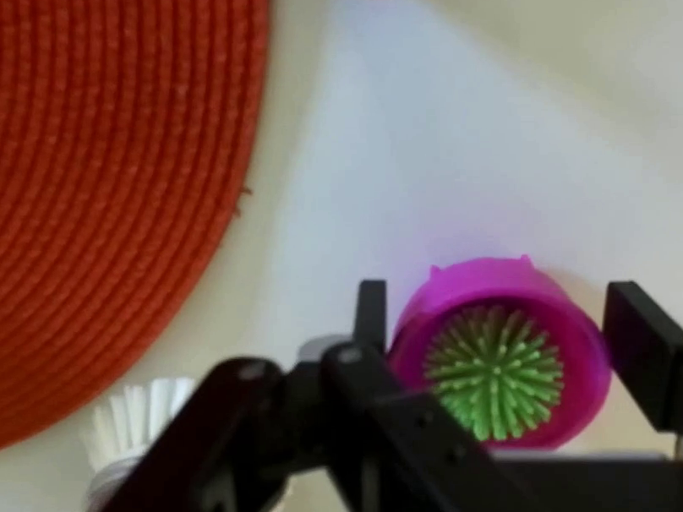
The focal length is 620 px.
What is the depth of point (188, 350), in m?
0.217
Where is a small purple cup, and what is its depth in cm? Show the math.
Position in the image: (491, 279)
Opposite edges: (420, 287), (594, 416)
Size in the image = √((594 − 420)² + (416 − 287)²) = 217 px
Real size ≈ 6.1 cm
Distance from the camera = focal length × real size / size in the image = 620 × 6.1 / 217 = 17.4 cm
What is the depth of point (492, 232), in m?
0.195
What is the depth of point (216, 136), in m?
0.181
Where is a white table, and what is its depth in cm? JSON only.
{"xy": [538, 127], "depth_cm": 18.0}
